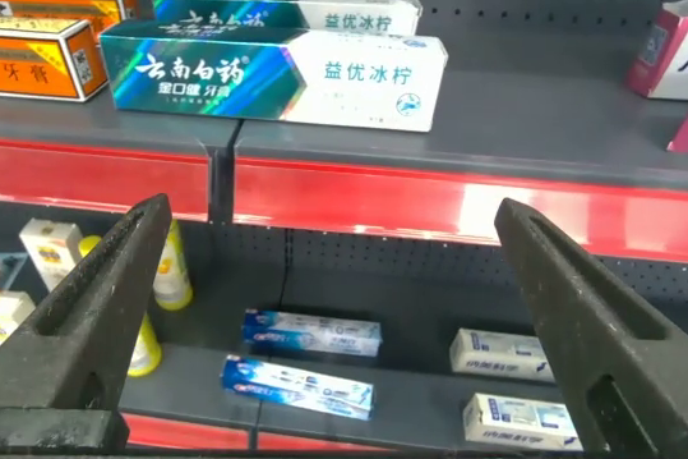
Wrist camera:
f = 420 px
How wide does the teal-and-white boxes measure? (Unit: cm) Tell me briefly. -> Close to 6 cm.
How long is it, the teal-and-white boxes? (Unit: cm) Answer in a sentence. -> It measures roughly 21 cm.
